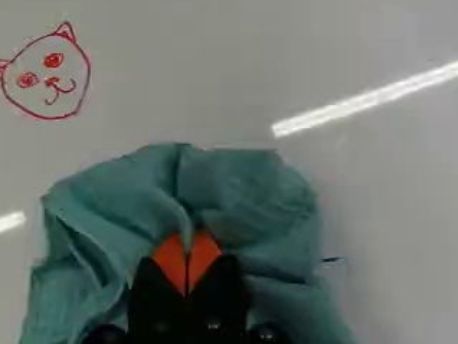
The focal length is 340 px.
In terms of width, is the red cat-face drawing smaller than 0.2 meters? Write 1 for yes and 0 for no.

1

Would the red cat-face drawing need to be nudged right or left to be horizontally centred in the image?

right

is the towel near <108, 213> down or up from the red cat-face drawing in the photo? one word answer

down

